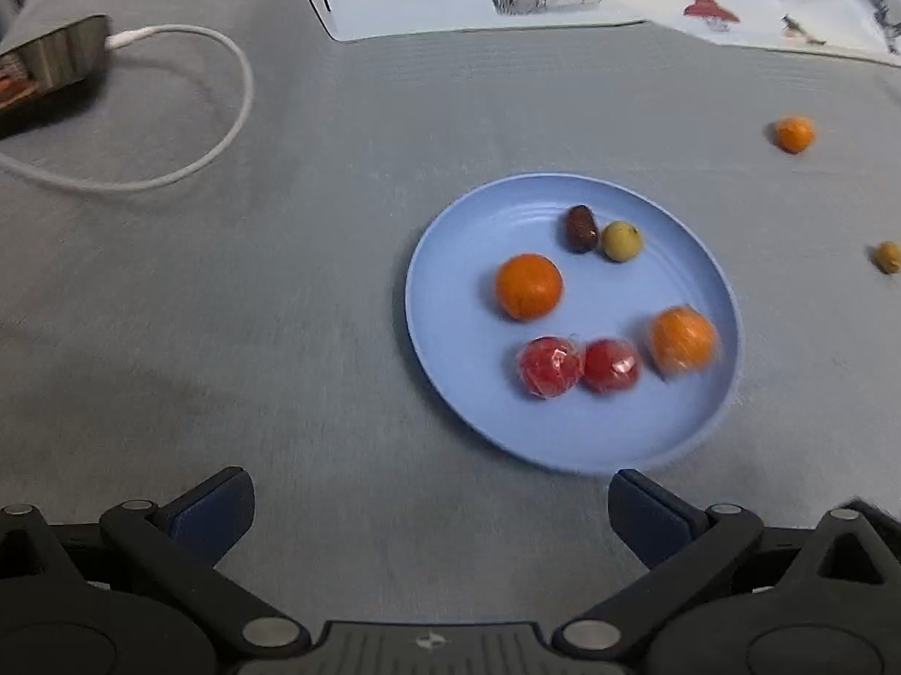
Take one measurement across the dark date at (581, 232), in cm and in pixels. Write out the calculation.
True size ≈ 3.1 cm
Edge pixels: (576, 205), (585, 253)
Size in pixels = √((585 − 576)² + (253 − 205)²) = 49 px
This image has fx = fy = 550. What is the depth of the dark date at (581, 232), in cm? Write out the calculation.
Depth = focal length × true size ÷ size in pixels = 550 × 3.1 ÷ 49 = 34.8 cm
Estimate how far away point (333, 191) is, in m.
0.341
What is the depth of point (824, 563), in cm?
6.8
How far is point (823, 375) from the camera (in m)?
0.298
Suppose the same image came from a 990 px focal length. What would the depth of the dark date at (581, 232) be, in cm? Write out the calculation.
Depth = focal length × true size ÷ size in pixels = 990 × 3.1 ÷ 49 = 62.6 cm
